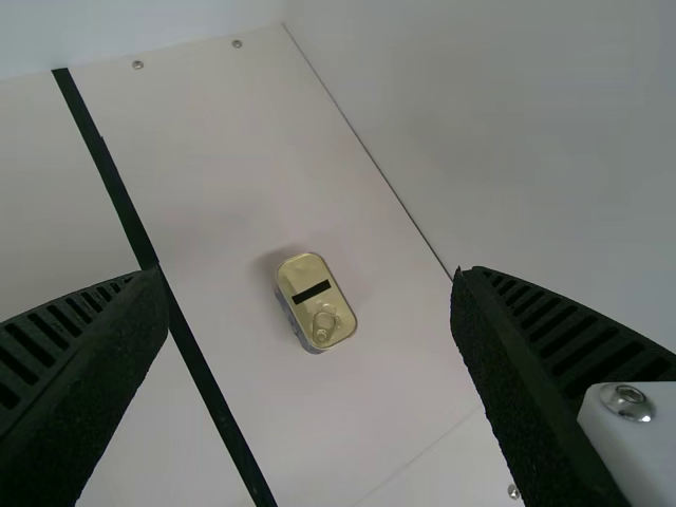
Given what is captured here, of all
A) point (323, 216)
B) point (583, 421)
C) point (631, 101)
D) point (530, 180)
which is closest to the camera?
point (583, 421)

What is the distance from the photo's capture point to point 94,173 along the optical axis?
1.544 feet

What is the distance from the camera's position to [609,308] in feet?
1.18

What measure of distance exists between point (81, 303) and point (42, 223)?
0.43m

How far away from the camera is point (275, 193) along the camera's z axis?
51.5 centimetres

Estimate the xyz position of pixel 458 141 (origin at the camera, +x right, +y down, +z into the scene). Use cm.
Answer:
(12.5, -11.7, 43.1)

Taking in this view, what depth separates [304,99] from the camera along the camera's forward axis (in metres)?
0.58

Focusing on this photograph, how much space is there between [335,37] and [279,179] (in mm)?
200

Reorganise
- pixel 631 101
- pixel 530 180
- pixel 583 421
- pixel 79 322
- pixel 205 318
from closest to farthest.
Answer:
pixel 583 421 → pixel 79 322 → pixel 631 101 → pixel 530 180 → pixel 205 318

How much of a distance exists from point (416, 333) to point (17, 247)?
0.44 m

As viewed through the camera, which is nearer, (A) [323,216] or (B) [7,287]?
(B) [7,287]

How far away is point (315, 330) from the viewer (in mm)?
413

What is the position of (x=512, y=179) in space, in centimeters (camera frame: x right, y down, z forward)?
(16.5, -7.0, 39.3)

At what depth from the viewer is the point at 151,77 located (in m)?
0.54

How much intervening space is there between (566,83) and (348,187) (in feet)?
0.93

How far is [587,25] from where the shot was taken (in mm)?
287

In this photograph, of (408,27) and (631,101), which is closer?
(631,101)

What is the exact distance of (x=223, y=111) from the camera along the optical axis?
0.55 metres

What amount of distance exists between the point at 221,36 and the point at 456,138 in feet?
1.27

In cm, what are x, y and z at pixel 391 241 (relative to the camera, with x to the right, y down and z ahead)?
(6.6, -1.5, 52.7)

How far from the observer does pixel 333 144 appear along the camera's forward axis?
1.856ft

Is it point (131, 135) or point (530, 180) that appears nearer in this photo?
point (530, 180)

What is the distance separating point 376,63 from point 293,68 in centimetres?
16.6
